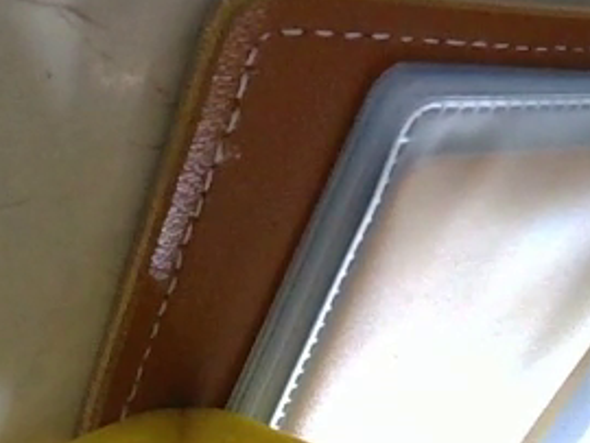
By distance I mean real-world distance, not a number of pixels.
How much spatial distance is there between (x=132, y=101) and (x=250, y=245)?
19mm

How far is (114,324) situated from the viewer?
8.1 centimetres

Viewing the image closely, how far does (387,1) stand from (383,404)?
52 millimetres

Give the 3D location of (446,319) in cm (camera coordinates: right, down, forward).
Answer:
(1.7, 1.1, 10.1)

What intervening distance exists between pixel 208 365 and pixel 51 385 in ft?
0.05

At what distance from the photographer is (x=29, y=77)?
60 millimetres

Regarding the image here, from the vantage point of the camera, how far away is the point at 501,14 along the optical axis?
80mm

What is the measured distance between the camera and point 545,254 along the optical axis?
0.345ft

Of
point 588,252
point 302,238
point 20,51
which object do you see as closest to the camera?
point 20,51

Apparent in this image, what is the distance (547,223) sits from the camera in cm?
10.1

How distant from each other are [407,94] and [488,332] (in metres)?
0.04

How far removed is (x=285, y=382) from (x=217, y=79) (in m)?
0.04

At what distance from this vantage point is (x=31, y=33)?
58 millimetres

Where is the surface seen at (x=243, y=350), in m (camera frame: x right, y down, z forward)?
(-0.005, 0.013, 0.089)

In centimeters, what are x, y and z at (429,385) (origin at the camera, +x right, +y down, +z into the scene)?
(1.6, 2.0, 10.9)

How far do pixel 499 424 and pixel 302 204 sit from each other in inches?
2.60

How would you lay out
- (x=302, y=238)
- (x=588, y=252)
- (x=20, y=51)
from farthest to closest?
(x=588, y=252) > (x=302, y=238) > (x=20, y=51)

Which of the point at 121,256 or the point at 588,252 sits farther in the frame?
the point at 588,252

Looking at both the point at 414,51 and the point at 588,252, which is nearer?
the point at 414,51

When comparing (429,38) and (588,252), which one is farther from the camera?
(588,252)

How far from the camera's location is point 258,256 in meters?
0.08

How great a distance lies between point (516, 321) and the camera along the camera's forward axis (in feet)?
0.37

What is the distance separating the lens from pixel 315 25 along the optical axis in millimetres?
68
